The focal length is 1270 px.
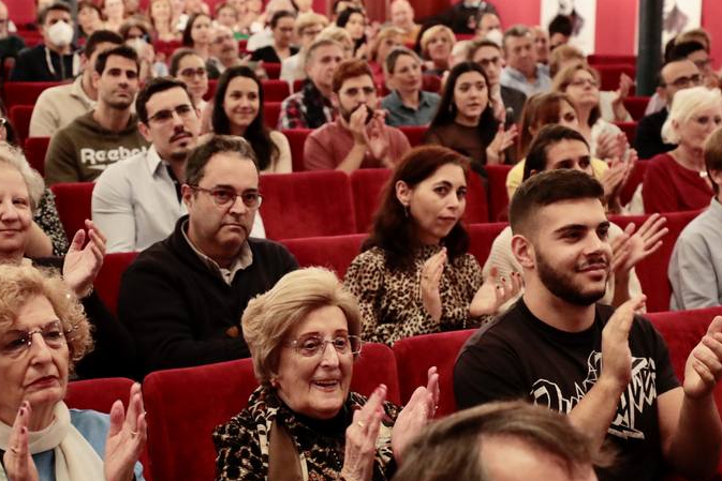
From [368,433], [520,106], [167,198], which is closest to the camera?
[368,433]

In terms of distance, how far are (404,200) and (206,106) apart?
2459 mm

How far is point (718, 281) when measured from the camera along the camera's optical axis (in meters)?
3.86

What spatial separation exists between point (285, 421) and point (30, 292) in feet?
1.65

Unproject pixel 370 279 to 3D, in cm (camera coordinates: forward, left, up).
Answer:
(344, -3, -11)

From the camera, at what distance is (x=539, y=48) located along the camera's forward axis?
9635 mm

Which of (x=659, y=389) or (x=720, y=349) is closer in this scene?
(x=720, y=349)

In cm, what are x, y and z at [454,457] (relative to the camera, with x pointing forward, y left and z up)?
(146, -11, -25)

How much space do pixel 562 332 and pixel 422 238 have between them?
948mm

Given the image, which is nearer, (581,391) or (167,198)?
(581,391)

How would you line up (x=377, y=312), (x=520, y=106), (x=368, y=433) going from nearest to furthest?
(x=368, y=433) → (x=377, y=312) → (x=520, y=106)

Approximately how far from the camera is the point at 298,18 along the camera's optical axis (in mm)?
9684

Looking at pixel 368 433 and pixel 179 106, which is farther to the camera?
pixel 179 106

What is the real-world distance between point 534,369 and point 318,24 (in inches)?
279

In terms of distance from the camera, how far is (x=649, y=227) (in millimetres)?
3034

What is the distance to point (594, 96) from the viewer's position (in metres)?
6.17

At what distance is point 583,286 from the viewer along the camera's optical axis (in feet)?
8.40

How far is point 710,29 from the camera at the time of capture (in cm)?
1357

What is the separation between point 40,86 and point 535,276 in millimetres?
6050

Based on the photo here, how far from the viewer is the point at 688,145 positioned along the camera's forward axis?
16.2ft

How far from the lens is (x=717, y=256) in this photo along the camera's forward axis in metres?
3.84

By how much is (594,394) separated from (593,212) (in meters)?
0.43

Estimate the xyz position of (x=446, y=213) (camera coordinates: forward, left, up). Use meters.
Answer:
(3.46, -0.23, 0.07)
